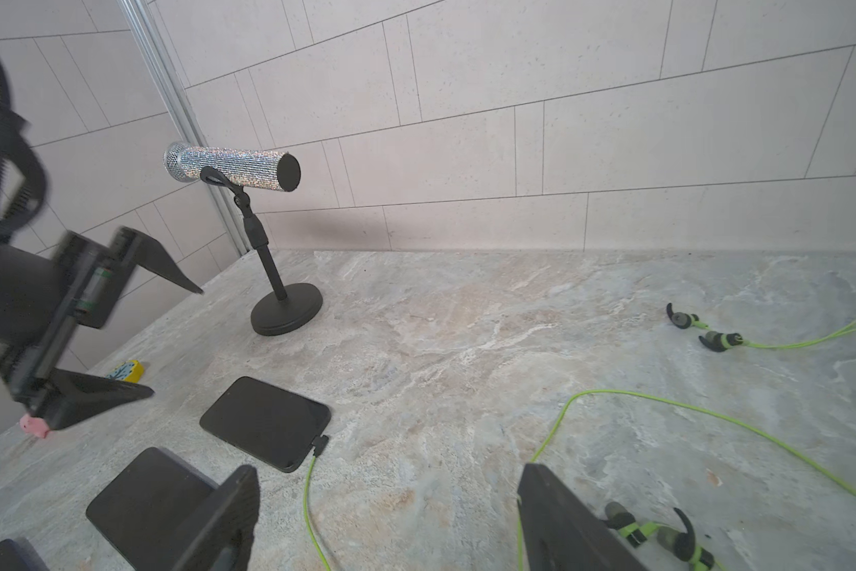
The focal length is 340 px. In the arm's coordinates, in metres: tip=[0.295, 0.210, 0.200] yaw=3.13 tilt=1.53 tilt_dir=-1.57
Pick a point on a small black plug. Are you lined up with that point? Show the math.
Small black plug: pixel (320, 443)
Where the gripper would land if it went straight down: below the image
Offset right in the image ≈ -0.116 m
Offset up in the image ≈ 0.167 m
Image right, in the arm's axes = (cos(yaw), sin(yaw)) = (cos(3.13), sin(3.13)) = (-1.000, 0.012)
Image up, in the arm's axes = (-sin(yaw), cos(yaw)) = (-0.012, -1.000)
Move = offset right * image right + offset up * image up = -0.116 * (-1.000, 0.012) + 0.167 * (-0.012, -1.000) = (0.114, -0.168) m
Goal = tip + move = (0.295, 0.210) + (0.114, -0.168) = (0.409, 0.042) m
Length of the move = sqrt(0.114^2 + (-0.168)^2) = 0.203 m
Lined up (within 0.02 m)? 0.203 >= 0.02, so no
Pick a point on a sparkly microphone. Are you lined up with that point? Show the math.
Sparkly microphone: pixel (230, 167)
Where the gripper would land if it went straight down: below the image
Offset right in the image ≈ -0.187 m
Offset up in the image ≈ 0.366 m
Image right, in the arm's axes = (cos(yaw), sin(yaw)) = (cos(3.13), sin(3.13)) = (-1.000, 0.012)
Image up, in the arm's axes = (-sin(yaw), cos(yaw)) = (-0.012, -1.000)
Move = offset right * image right + offset up * image up = -0.187 * (-1.000, 0.012) + 0.366 * (-0.012, -1.000) = (0.183, -0.368) m
Goal = tip + move = (0.295, 0.210) + (0.183, -0.368) = (0.478, -0.158) m
Length of the move = sqrt(0.183^2 + (-0.368)^2) = 0.411 m
Lined up (within 0.02 m)? 0.411 >= 0.02, so no
